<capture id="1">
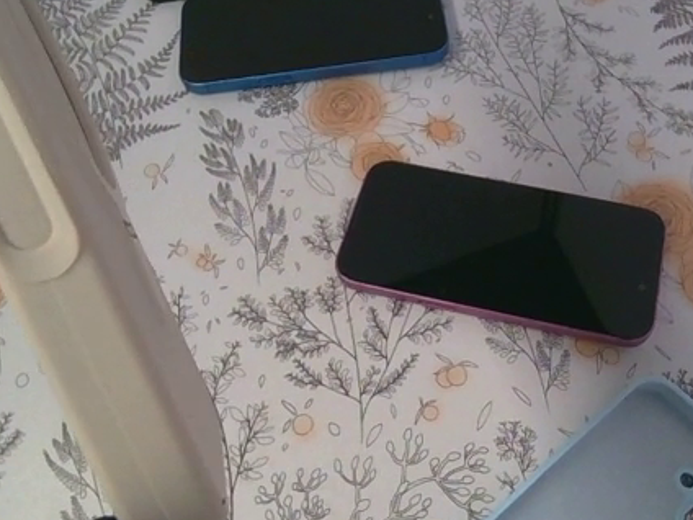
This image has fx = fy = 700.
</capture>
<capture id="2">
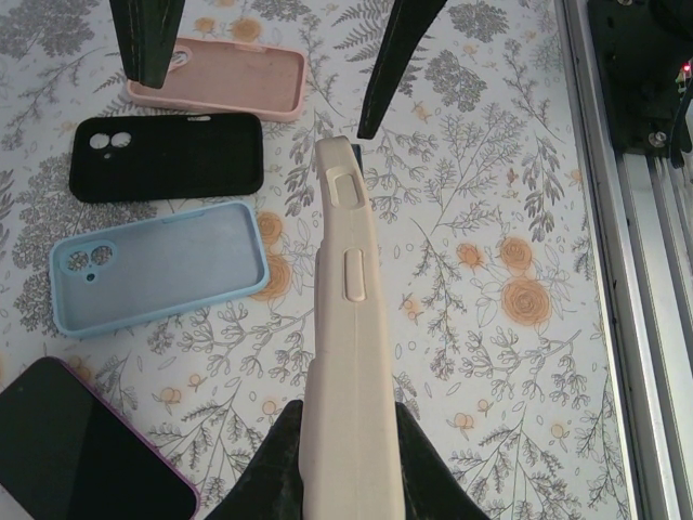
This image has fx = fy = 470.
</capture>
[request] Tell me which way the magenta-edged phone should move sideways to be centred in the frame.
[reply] Right.
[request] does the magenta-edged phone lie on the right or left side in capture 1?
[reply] Right.
